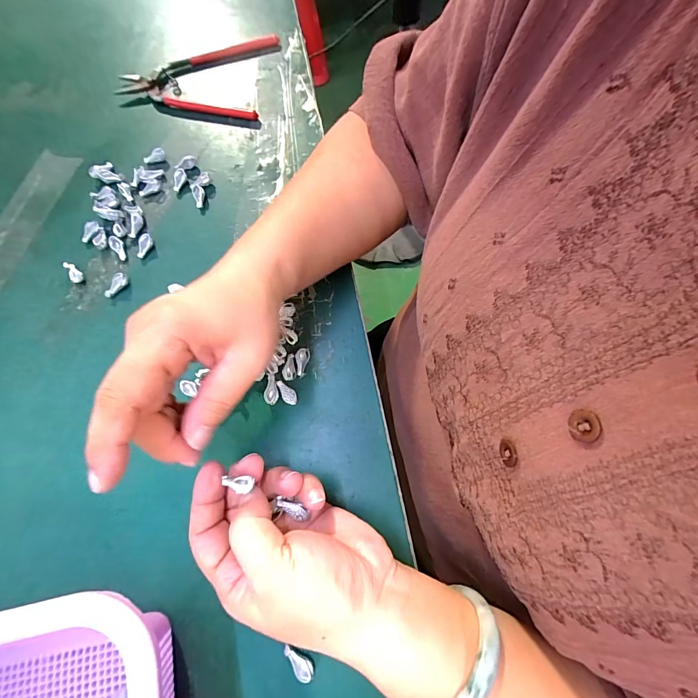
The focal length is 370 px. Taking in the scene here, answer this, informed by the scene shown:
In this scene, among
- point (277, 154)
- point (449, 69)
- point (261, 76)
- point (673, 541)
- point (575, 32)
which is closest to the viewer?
point (673, 541)

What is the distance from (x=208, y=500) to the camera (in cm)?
20.4

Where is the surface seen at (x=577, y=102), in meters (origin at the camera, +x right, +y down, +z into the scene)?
(0.094, -0.102, 0.151)

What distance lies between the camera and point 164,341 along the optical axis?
16.6 cm

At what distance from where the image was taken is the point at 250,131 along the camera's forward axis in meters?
0.357

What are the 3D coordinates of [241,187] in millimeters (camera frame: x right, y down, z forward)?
(-100, -149, 338)

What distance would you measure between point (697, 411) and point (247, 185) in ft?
1.140

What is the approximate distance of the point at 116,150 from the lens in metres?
0.354

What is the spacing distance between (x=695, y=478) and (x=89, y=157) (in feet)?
1.587

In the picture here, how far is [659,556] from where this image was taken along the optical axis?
0.403 ft

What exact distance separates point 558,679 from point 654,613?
0.296ft

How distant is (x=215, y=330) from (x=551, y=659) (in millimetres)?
238

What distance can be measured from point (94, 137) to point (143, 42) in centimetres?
14.3

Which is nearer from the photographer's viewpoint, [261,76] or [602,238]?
[602,238]

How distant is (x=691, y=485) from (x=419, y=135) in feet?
0.796

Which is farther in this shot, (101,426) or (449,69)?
(449,69)

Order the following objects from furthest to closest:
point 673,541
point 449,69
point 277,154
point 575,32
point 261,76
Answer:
1. point 261,76
2. point 277,154
3. point 449,69
4. point 575,32
5. point 673,541

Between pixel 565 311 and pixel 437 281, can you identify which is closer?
pixel 565 311

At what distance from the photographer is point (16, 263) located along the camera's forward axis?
32.3 cm

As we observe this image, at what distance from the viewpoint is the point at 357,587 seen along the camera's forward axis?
0.172m

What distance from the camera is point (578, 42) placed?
0.144 meters

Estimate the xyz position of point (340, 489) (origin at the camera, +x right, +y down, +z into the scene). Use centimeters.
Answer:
(-0.6, 9.8, 25.6)

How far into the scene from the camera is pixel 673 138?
0.127m
